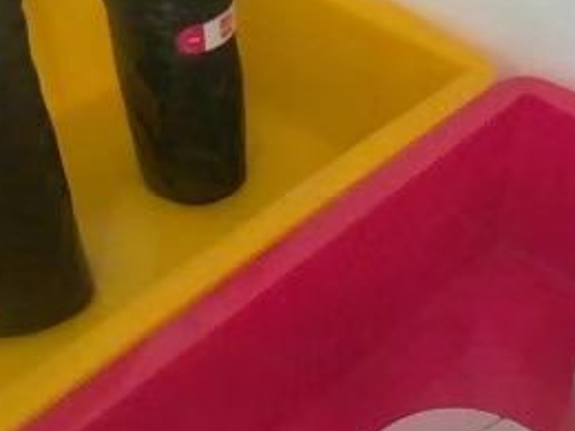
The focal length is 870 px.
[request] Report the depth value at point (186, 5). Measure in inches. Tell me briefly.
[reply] Point (186, 5) is at a depth of 11in.
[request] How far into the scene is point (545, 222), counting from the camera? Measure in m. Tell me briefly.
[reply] In camera coordinates, point (545, 222) has a depth of 0.30m.
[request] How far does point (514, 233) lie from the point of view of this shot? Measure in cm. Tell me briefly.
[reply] Looking through the camera, point (514, 233) is about 31cm away.
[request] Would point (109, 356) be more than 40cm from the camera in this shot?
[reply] No
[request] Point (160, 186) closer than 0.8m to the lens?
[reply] Yes
